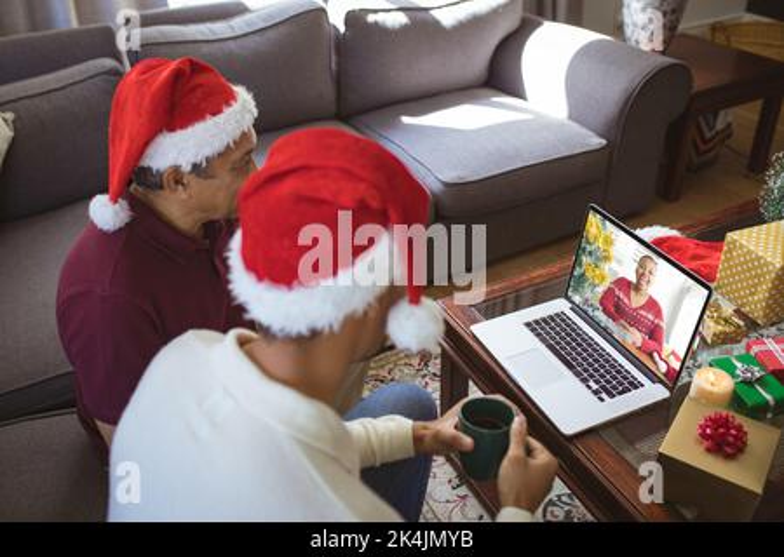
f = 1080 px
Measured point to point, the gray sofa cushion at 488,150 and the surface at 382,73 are 1.4 feet apart.
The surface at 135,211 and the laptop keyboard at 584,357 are 2.6 feet apart.
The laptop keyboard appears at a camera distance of 6.2 feet.
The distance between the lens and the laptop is 6.4 feet.
